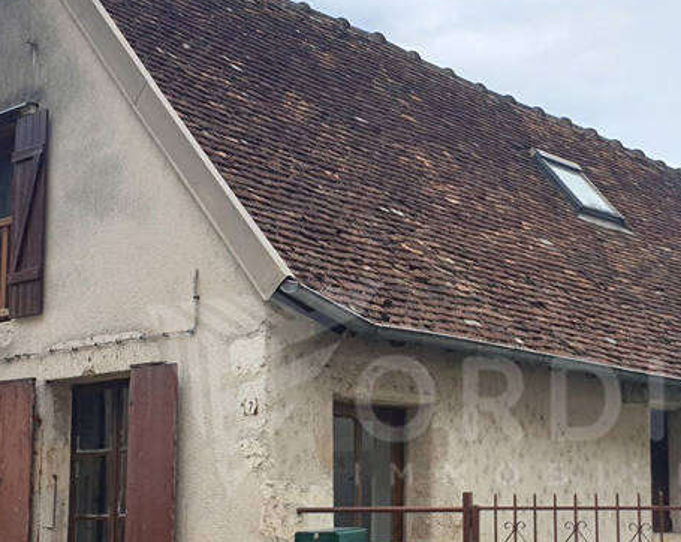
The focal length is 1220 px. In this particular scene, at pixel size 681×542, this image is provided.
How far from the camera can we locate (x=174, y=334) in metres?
8.38

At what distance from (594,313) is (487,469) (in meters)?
2.19

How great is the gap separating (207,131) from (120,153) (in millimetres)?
657

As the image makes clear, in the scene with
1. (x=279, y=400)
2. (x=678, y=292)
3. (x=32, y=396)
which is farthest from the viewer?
(x=678, y=292)

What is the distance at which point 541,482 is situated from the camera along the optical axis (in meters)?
9.52

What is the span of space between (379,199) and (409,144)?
191cm

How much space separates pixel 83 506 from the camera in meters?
9.26

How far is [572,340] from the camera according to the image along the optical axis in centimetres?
964

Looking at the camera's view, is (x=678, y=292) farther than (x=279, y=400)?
Yes

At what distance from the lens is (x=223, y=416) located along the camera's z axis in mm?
7944

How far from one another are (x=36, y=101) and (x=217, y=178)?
239 cm

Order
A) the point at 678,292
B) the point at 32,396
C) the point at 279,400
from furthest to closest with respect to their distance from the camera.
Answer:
the point at 678,292, the point at 32,396, the point at 279,400

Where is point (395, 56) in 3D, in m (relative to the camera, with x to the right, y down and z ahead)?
(0.65, -2.43, 14.22)

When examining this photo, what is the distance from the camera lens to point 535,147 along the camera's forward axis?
14644 millimetres

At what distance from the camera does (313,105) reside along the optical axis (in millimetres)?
10936

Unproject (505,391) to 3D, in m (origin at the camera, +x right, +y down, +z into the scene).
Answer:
(1.27, 0.92, 9.34)

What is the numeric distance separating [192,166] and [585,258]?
16.4 ft

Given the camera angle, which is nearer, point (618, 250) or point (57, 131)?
point (57, 131)

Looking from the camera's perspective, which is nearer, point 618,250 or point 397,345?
point 397,345

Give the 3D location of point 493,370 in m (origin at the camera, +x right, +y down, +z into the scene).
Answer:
(1.16, 0.76, 9.27)

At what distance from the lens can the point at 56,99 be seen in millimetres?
9678

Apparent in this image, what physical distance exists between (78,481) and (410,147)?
4.46 m

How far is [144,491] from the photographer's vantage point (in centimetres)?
820
